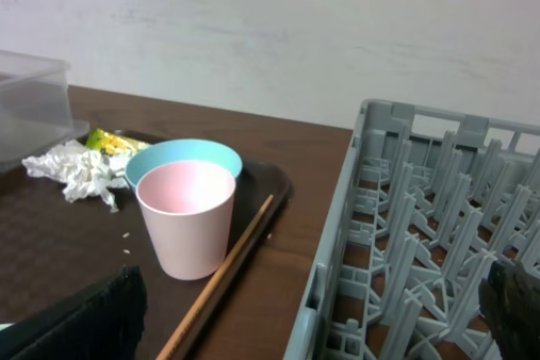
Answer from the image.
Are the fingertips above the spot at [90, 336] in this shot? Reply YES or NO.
YES
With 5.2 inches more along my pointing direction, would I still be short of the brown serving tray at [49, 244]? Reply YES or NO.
YES
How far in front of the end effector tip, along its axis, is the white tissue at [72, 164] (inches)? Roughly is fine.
roughly 11 inches
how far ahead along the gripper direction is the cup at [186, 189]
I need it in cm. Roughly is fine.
roughly 20 centimetres
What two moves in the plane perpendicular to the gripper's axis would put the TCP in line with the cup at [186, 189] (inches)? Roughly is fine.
4 inches left, 3 inches down
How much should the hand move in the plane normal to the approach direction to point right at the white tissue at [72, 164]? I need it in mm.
258 millimetres left, 82 millimetres down
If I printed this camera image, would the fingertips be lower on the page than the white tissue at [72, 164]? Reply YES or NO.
YES
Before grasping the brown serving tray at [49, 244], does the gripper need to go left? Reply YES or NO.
YES
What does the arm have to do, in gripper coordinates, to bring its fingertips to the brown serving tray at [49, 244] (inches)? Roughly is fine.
9 inches left, 5 inches down, 7 inches forward
